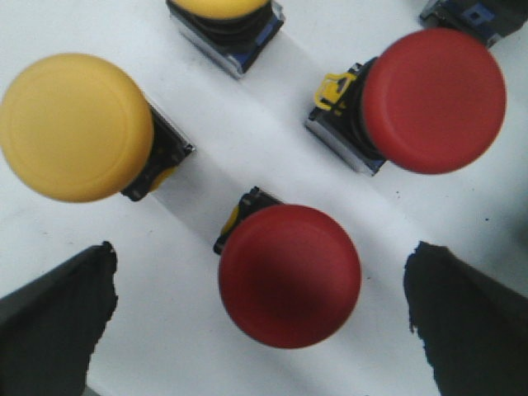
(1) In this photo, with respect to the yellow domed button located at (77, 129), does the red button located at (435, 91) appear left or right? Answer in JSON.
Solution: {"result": "right"}
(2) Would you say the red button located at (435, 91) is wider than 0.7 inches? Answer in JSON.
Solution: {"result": true}
